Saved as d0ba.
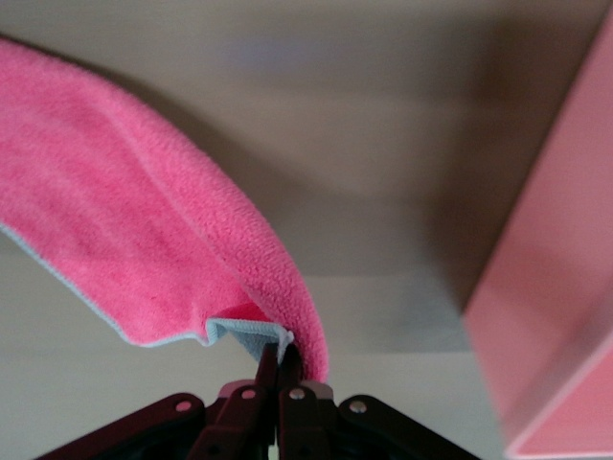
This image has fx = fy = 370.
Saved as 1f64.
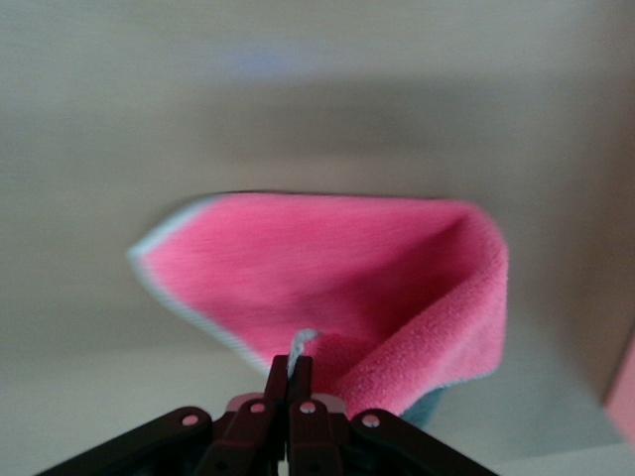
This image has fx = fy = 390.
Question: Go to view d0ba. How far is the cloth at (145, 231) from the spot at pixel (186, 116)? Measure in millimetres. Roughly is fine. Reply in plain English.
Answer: My estimate is 68 mm.

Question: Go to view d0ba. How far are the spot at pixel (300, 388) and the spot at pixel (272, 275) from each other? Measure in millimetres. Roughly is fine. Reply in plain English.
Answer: About 53 mm apart.

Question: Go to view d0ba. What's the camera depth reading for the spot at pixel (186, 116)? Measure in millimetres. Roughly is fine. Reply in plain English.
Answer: 191 mm.

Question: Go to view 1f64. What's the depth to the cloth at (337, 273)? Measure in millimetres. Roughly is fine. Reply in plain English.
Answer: 200 mm or so.

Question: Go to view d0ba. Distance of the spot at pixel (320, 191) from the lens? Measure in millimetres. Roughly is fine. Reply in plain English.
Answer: Somewhere near 223 mm.

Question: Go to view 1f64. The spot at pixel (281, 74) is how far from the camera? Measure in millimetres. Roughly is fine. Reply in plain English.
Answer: That's 161 mm.

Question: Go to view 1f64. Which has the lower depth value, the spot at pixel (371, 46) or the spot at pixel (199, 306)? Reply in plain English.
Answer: Going with the spot at pixel (371, 46).

